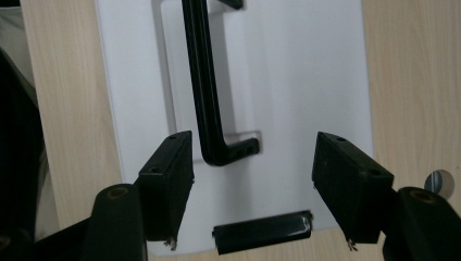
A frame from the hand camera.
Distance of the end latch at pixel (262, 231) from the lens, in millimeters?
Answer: It's 162 millimeters away.
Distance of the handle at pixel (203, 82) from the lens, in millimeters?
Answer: It's 133 millimeters away.
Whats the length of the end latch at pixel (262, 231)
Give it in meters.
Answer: 0.067 meters, roughly.
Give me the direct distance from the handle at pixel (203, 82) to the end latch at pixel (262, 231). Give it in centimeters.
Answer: The distance is about 10.7 centimeters.
